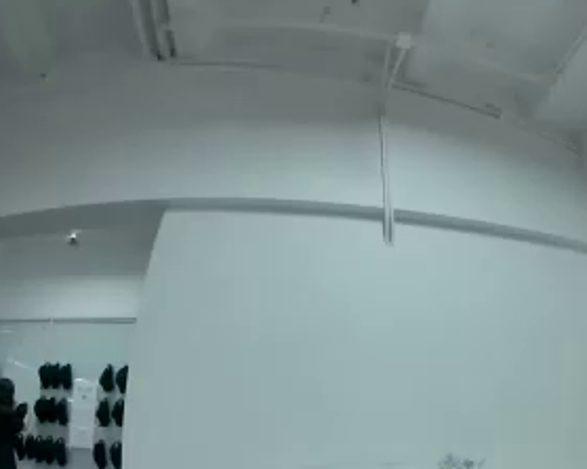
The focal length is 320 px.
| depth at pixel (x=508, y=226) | 143 cm. |
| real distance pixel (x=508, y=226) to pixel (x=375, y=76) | 138 cm. |
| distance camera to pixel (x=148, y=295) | 144 cm. |
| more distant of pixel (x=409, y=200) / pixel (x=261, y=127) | Pixel (x=261, y=127). |
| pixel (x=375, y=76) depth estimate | 218 cm. |
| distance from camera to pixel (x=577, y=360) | 100 cm. |
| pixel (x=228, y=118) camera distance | 198 cm. |
